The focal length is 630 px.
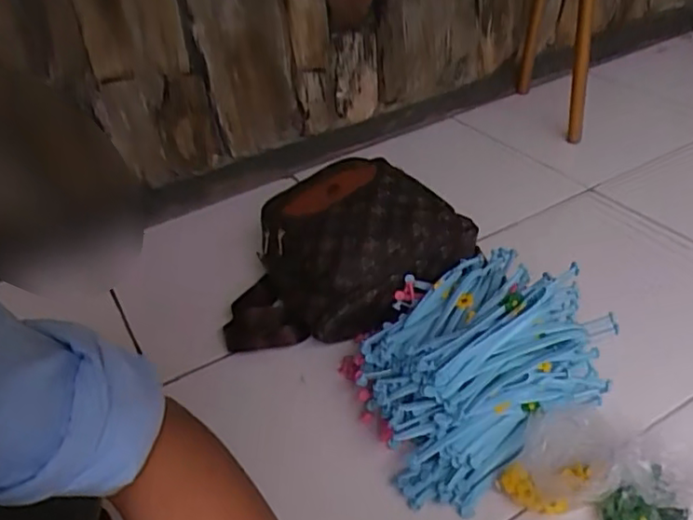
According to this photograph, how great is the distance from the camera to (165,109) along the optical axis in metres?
1.03

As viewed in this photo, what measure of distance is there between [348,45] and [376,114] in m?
0.15

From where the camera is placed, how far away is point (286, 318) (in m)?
0.84

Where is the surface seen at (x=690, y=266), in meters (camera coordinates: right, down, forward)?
(0.511, 0.009, 0.932)

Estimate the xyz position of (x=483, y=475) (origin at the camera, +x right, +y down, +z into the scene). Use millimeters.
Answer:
(141, 222, 646)

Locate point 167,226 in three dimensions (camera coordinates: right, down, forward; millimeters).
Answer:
(-335, -62, 1174)

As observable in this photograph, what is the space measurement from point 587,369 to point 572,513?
15.1 centimetres

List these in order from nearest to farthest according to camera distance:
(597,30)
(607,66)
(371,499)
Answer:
(371,499), (597,30), (607,66)

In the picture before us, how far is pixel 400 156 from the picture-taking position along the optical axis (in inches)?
51.23

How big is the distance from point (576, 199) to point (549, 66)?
19.39 inches

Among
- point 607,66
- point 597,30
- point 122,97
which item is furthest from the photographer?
point 607,66

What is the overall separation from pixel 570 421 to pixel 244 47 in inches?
30.45

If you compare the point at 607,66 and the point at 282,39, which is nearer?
the point at 282,39

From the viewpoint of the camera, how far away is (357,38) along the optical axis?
3.695 ft

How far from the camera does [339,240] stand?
808mm

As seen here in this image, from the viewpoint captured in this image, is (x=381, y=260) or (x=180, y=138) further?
(x=180, y=138)

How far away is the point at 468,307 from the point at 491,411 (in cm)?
12.1

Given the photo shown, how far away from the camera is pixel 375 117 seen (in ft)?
4.04

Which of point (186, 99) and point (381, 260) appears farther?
point (186, 99)

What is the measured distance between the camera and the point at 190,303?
111.4 cm

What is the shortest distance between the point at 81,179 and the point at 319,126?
1.425ft

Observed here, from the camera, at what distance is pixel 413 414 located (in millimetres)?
648

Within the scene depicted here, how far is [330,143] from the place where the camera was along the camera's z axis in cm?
120.9
